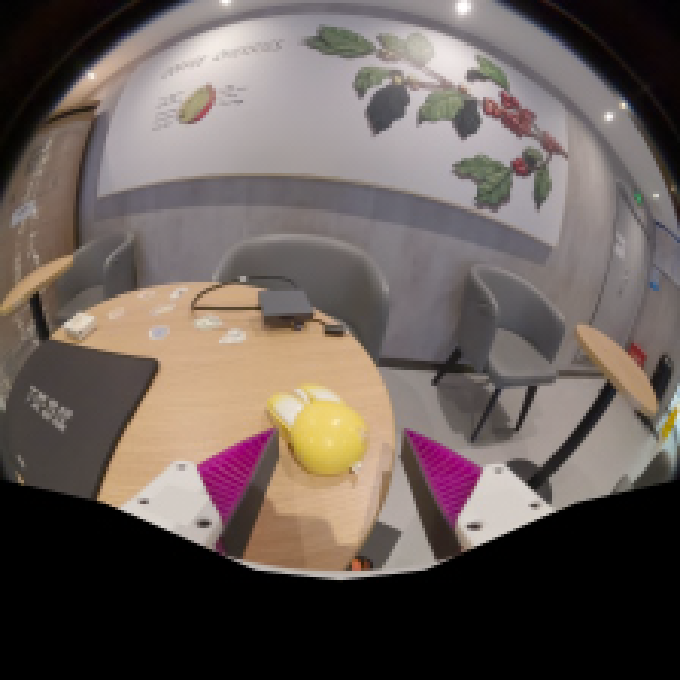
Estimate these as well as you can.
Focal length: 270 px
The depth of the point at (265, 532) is 136 mm.
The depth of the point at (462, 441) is 1266 mm.
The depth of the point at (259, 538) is 131 mm.
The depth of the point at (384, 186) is 1090 mm.
